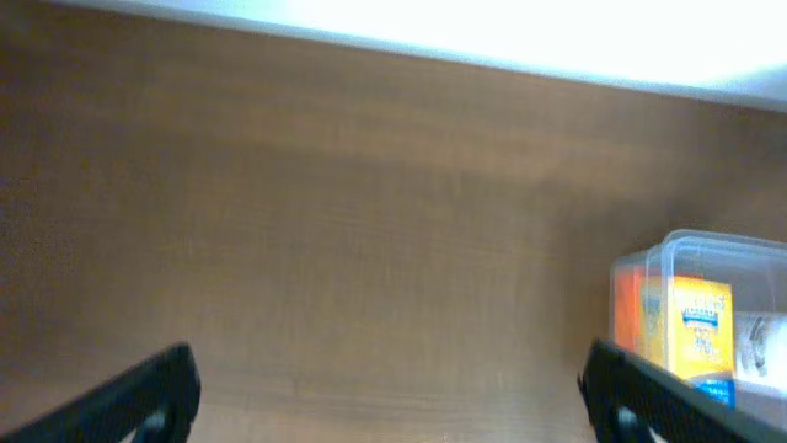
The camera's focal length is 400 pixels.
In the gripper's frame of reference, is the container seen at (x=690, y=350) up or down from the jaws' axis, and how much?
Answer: Down 17.3 centimeters.
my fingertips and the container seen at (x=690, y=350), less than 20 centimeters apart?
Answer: No.
